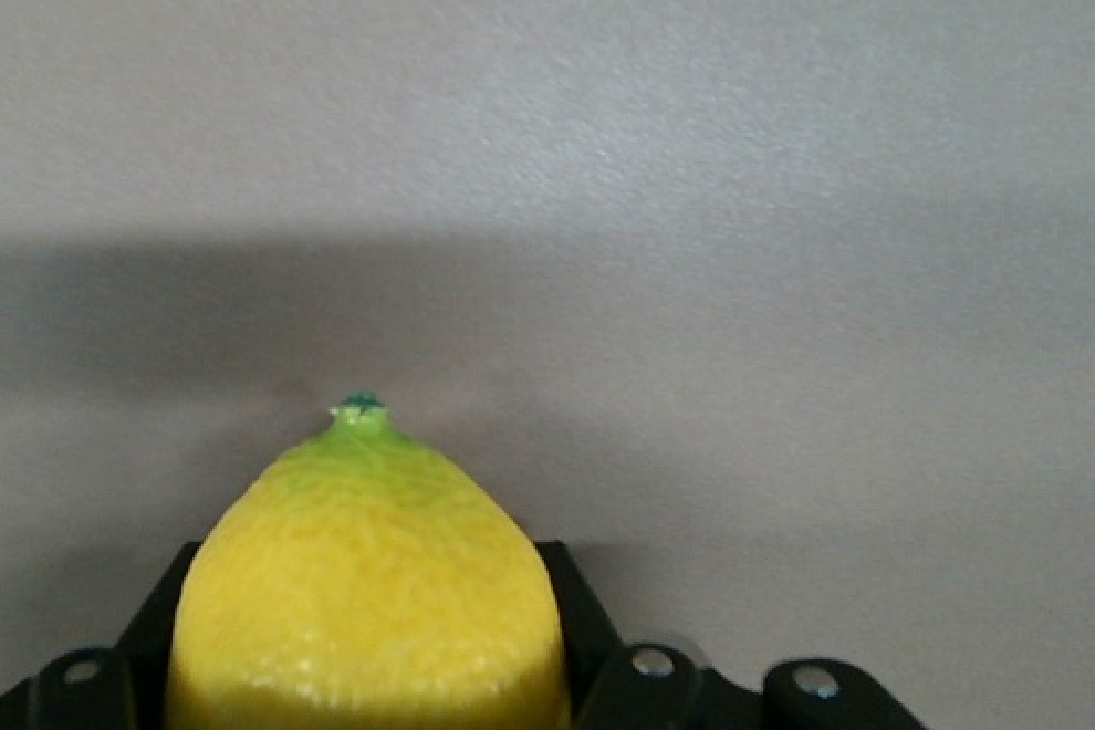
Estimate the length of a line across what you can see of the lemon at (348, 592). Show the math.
Physical span: about 5.3 cm
Edges: (182, 592), (551, 592)
Apparent span = 551 - 182 = 369 px
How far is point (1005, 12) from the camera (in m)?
0.159
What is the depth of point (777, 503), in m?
0.164
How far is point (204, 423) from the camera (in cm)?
16.3
